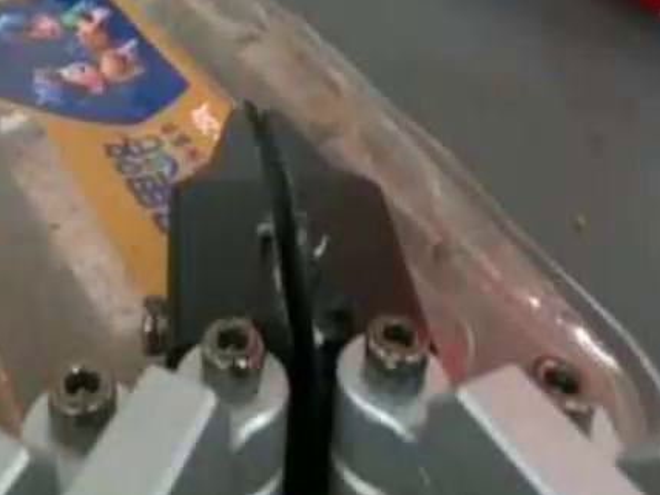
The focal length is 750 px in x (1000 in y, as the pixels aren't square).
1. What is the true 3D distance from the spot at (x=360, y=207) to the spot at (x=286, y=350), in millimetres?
About 28 millimetres
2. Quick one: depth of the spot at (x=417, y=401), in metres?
About 0.10 metres
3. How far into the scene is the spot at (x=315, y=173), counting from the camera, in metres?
About 0.13 metres
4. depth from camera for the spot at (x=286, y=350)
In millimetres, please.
About 103 millimetres
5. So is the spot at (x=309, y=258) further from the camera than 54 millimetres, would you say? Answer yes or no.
Yes
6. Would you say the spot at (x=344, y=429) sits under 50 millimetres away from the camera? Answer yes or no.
No
